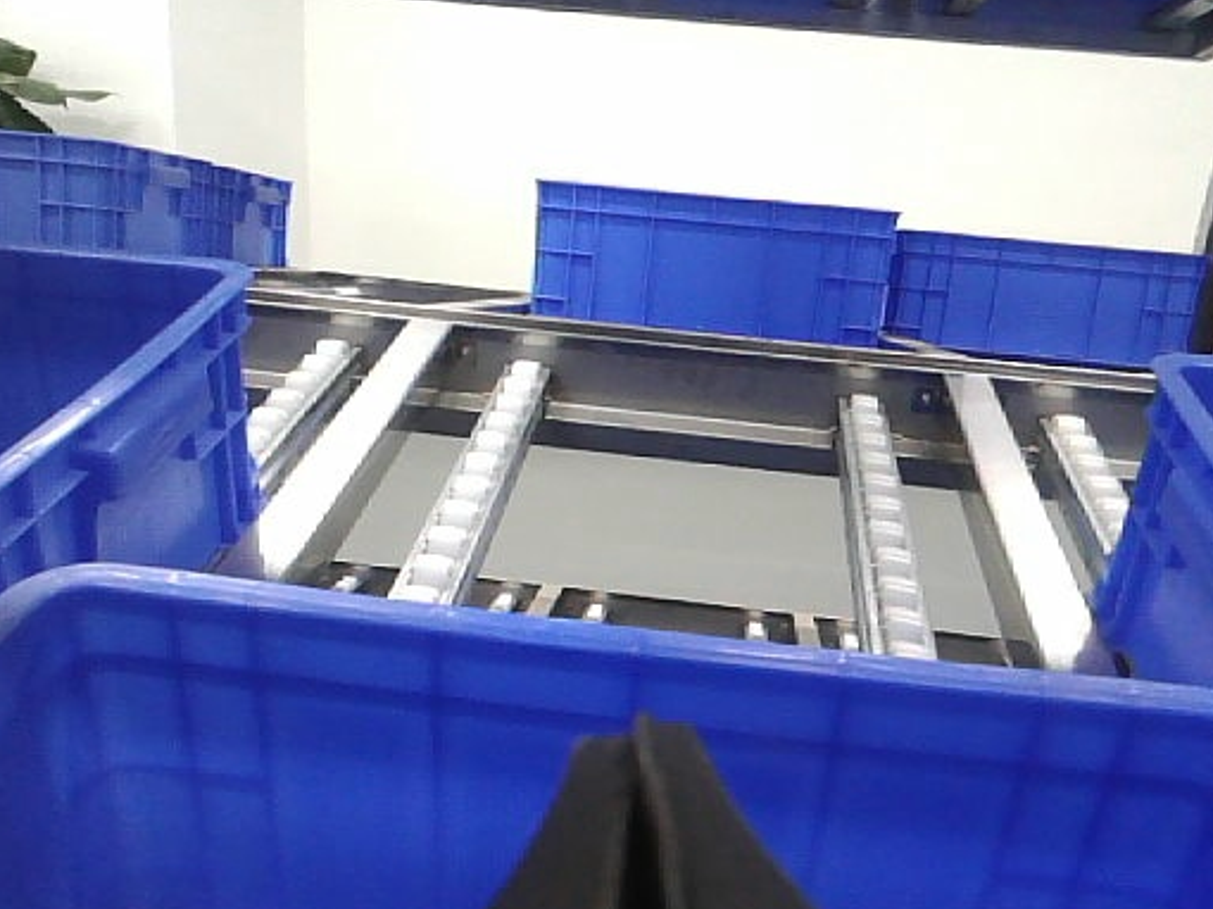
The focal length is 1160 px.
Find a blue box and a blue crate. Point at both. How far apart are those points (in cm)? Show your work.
Blue box: pixel (122, 370), depth: about 54.1 cm
Blue crate: pixel (771, 270), depth: about 124.7 cm
Gap in the image plane: about 42.9 cm
Depth gap = 124.7 - 54.1 = 70.6 cm
Distance = sqrt(gap in the image plane^2 + depth gap^2) = sqrt(42.9^2 + 70.6^2) = 82.6 cm
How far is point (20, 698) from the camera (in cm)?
38.1
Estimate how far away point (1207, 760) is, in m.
0.376
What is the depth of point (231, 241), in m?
1.591
